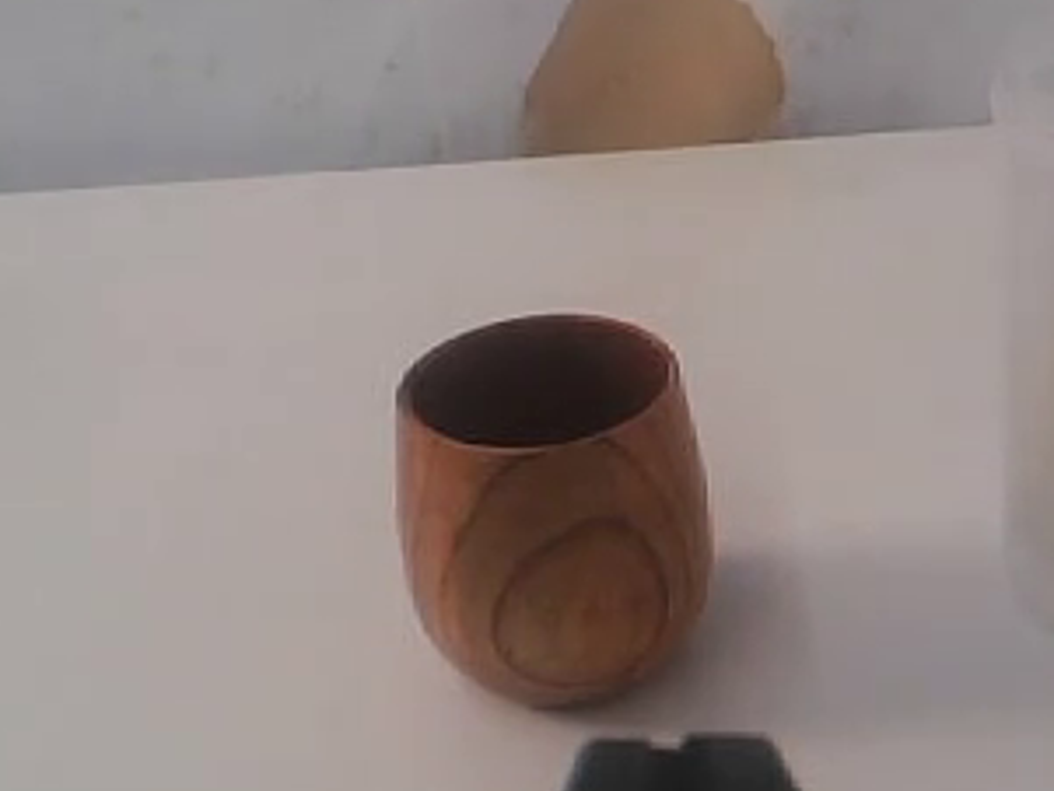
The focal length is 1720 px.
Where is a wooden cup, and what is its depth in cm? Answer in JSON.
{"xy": [562, 607], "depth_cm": 38.3}
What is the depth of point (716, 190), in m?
0.677
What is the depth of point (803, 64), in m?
0.724
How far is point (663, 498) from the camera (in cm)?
38.2
